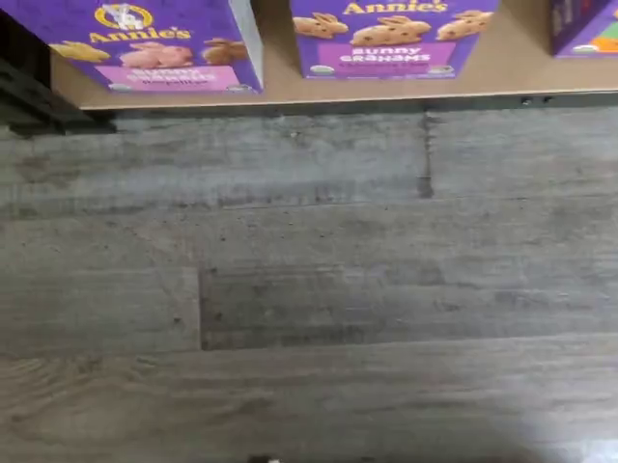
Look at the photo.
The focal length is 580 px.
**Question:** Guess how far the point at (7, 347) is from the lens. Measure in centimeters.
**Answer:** Somewhere near 60 centimeters.

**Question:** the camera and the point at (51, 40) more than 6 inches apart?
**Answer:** yes

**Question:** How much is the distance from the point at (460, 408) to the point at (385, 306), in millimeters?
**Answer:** Just about 122 millimeters.

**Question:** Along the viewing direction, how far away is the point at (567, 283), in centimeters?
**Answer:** Its depth is about 58 centimeters.

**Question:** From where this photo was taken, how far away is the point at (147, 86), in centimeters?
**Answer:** Looks like 50 centimeters.

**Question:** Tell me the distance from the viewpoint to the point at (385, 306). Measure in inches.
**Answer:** Roughly 23 inches.

